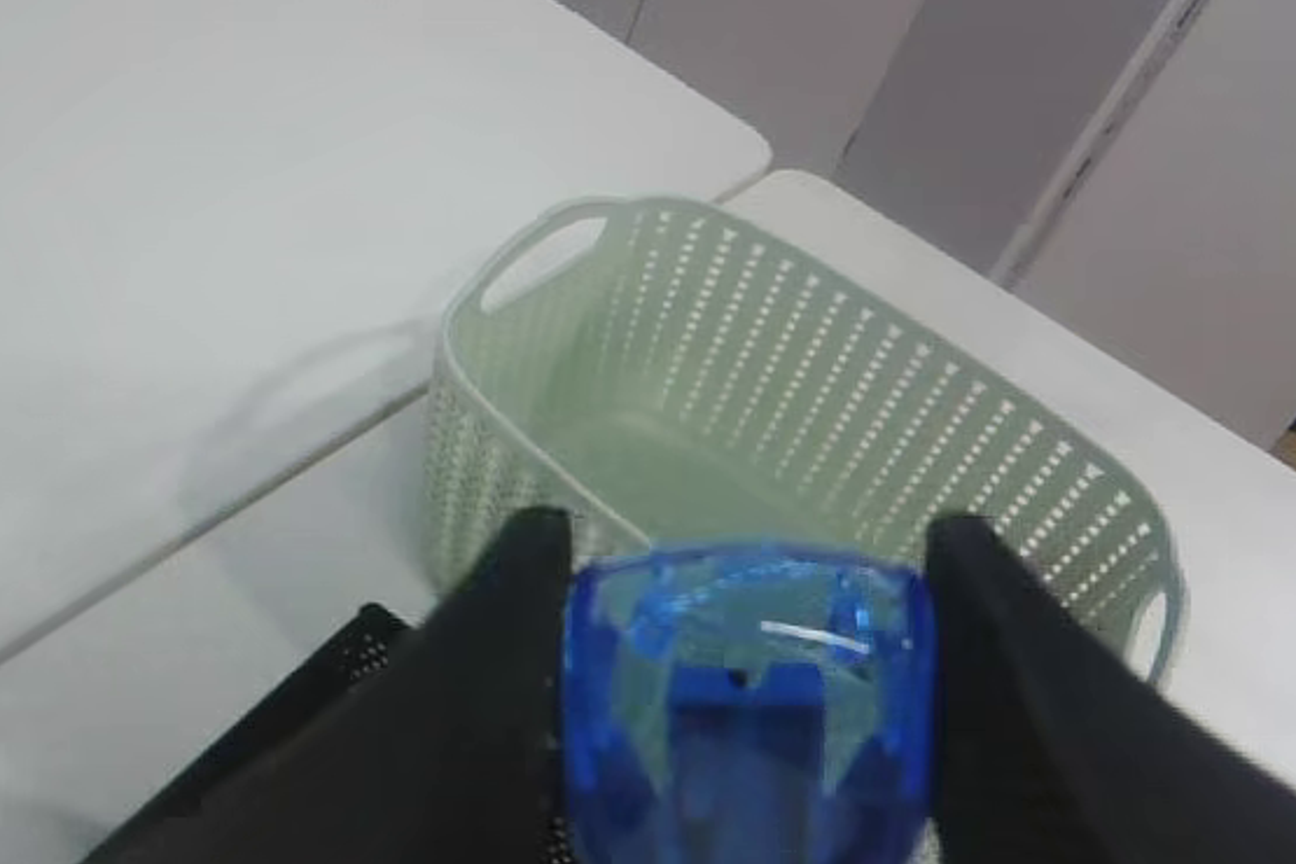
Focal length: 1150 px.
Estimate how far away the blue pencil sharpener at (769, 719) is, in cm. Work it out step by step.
True size: about 3.4 cm
Opposite edges: (563, 719), (930, 719)
Size in pixels = 930 - 563 = 367 px
Depth = focal length * true size / size in pixels = 1150 * 3.4 / 367 = 10.7 cm
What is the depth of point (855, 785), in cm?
10.4
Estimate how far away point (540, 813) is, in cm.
10.1
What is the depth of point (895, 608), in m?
0.108
